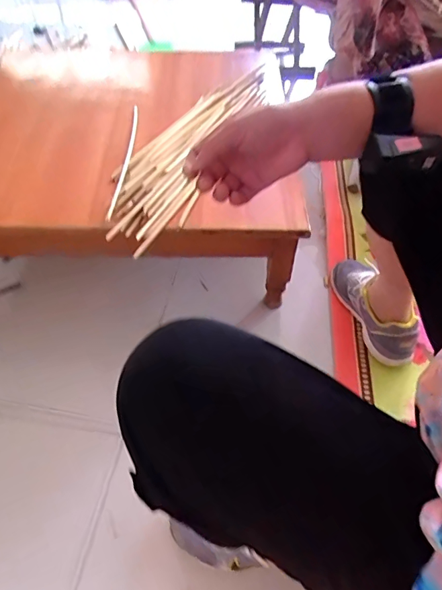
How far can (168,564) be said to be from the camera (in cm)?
61.3

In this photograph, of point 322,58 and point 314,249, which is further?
point 322,58

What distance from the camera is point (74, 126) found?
3.240ft

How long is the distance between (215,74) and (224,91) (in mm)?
244

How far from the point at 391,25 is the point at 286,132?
1.261 meters

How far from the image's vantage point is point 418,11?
1.348 metres

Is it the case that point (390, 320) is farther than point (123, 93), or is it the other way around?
point (123, 93)

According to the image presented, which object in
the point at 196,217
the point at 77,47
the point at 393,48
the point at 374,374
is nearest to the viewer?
the point at 196,217

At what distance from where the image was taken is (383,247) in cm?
62.5

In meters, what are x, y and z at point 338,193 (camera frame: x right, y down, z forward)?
(0.280, -0.240, 1.042)

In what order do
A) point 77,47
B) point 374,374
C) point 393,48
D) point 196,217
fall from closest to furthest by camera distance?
point 196,217 < point 374,374 < point 393,48 < point 77,47

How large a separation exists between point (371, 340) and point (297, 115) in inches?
20.68

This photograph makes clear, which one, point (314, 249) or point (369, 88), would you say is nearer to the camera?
point (369, 88)

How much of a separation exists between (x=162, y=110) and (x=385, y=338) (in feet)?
2.239

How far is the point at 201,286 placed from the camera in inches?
36.42

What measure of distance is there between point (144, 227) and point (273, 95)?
3.536 feet

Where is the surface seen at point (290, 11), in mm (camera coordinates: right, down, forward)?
(243, -988, 1530)

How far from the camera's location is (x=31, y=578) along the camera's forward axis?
60.2 cm

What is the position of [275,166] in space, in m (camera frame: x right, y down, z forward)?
(0.052, -0.123, 0.420)

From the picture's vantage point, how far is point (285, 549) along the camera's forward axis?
0.335 m

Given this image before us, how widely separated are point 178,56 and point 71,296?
2.191 feet

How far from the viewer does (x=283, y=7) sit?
148.0 cm

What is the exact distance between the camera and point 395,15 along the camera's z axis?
1.341 meters
